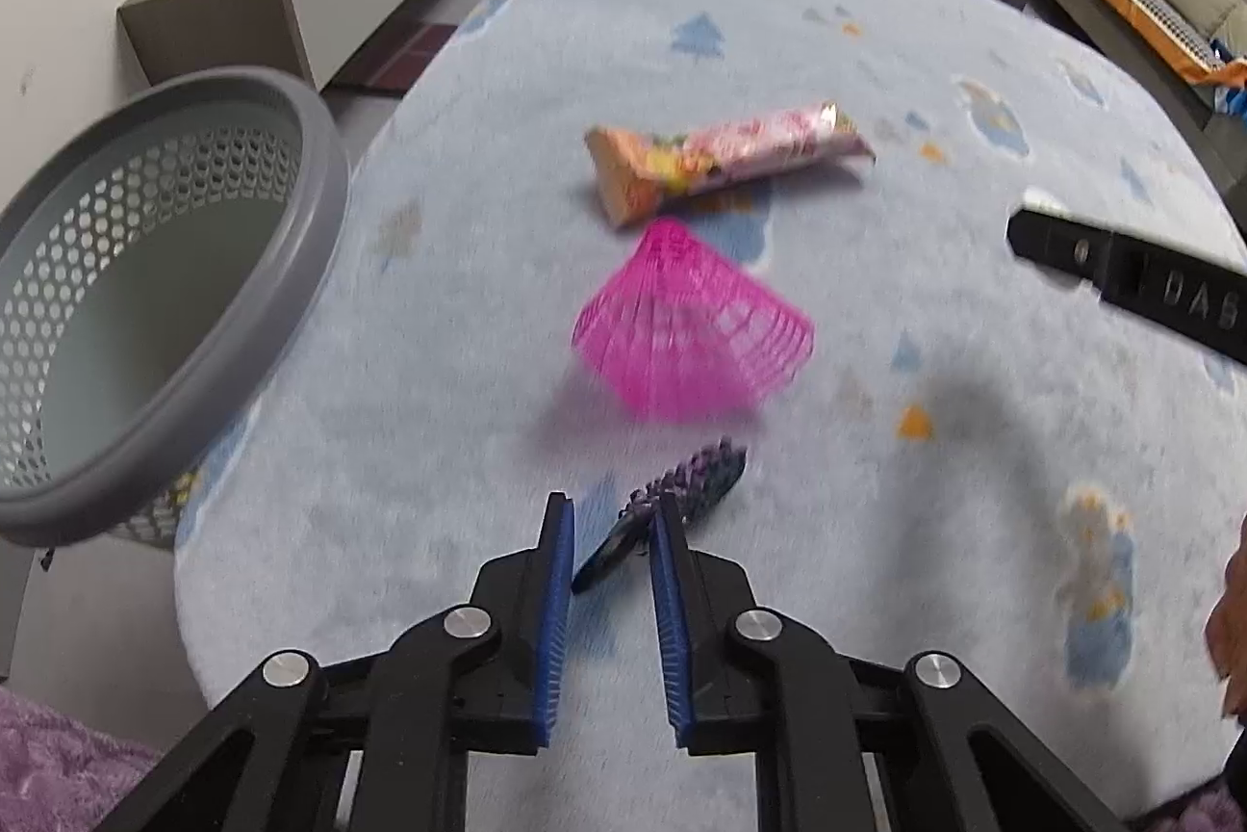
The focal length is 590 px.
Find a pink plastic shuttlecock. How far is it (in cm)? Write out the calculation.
Position in the image: (725, 346)
Opposite edges: (634, 413), (743, 272)
Size in the image = sqrt((743 - 634)^2 + (413 - 272)^2) = 178 px
Actual size: about 5.6 cm
Distance from the camera = focal length * actual size / size in the image = 590 * 5.6 / 178 = 18.6 cm
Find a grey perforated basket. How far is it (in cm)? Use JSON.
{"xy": [142, 285], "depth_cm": 31.4}
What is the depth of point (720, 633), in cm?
7.9
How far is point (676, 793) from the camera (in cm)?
12.8
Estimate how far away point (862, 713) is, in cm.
6.4
